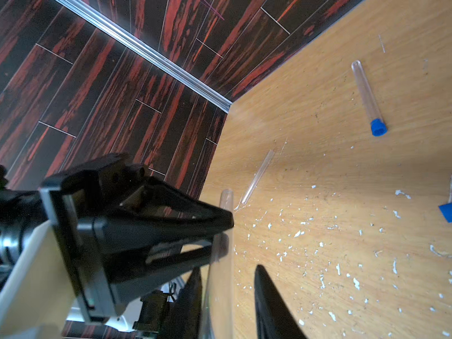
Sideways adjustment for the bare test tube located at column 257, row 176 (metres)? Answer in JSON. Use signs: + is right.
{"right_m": 0.083}
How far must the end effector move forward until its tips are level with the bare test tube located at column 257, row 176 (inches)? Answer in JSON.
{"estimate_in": 14.5}
